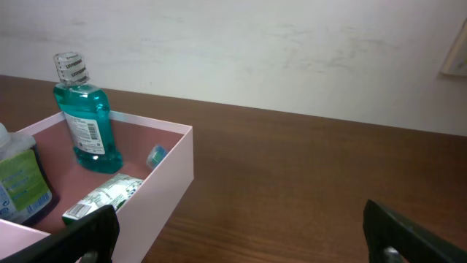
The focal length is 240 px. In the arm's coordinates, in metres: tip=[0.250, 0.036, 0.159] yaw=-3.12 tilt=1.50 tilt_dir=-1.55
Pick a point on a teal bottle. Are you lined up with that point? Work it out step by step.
Teal bottle: pixel (82, 98)
Going straight down, the gripper lands: below the image
Offset right in the image: about -0.189 m
Offset up in the image: about 0.214 m
Image right, in the arm's axes = (cos(yaw), sin(yaw)) = (cos(-3.12), sin(-3.12)) = (-1.000, -0.022)
Image up, in the arm's axes = (-sin(yaw), cos(yaw)) = (0.022, -1.000)
Move = offset right * image right + offset up * image up = -0.189 * (-1.000, -0.022) + 0.214 * (0.022, -1.000) = (0.194, -0.210) m
New position = tip + move = (0.250, 0.036) + (0.194, -0.210) = (0.444, -0.174) m
Length of the move = sqrt(0.194^2 + (-0.210)^2) = 0.286 m
Lined up (within 0.02 m)? 0.286 >= 0.02, so no
